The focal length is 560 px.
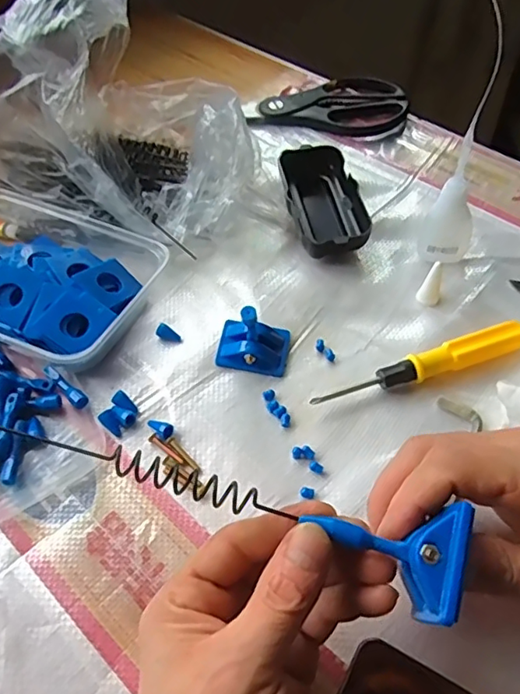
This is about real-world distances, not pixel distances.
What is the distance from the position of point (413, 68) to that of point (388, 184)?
1596mm

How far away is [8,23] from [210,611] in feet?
1.26

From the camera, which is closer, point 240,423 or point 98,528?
point 98,528

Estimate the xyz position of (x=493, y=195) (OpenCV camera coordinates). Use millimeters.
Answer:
(189, -123, 456)

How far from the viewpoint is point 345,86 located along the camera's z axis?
563mm

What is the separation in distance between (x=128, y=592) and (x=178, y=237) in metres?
0.23

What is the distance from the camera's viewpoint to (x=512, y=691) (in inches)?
9.89

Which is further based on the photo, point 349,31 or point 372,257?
point 349,31

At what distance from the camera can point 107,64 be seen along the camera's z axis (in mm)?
489

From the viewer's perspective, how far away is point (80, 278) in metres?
0.37

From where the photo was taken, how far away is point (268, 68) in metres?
0.58

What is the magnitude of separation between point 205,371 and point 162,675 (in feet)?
0.61

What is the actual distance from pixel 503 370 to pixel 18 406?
0.991 ft

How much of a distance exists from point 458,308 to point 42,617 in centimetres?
31.0

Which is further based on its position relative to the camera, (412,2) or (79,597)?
(412,2)

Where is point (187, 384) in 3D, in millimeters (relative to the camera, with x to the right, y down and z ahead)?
(-46, 23, 351)

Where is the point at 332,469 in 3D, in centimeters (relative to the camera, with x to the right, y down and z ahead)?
(4.1, 6.9, 31.8)

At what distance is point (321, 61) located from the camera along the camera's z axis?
1.74 meters

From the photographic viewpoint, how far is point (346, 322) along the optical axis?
1.250 feet

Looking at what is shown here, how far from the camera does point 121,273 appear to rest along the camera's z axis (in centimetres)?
38.9

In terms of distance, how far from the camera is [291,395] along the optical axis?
0.35 meters

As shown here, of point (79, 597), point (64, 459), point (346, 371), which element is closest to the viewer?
point (79, 597)

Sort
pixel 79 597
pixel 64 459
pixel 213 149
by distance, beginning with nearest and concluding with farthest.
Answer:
pixel 79 597, pixel 64 459, pixel 213 149
